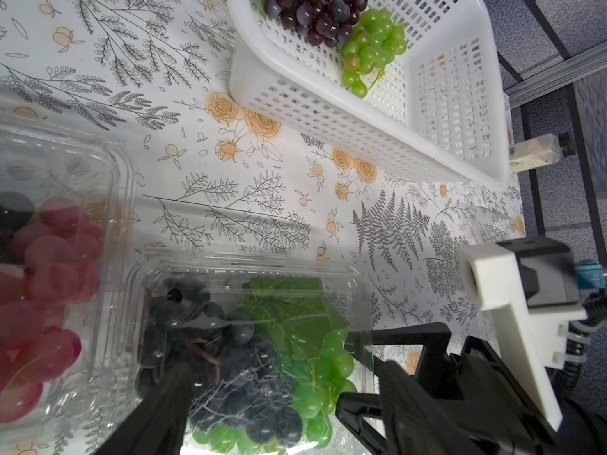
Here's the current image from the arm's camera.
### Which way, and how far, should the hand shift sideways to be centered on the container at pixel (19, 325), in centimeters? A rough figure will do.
11 cm left to line up with the container at pixel (19, 325).

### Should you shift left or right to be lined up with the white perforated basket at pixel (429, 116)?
Right, I think.

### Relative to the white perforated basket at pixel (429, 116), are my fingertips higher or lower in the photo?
The fingertips are lower in the photo.

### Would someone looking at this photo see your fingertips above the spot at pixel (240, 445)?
Yes.

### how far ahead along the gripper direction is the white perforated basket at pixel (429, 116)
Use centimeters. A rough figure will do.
The white perforated basket at pixel (429, 116) is 34 cm ahead.

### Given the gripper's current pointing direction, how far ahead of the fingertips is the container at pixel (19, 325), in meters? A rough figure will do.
The container at pixel (19, 325) is 0.02 m ahead.

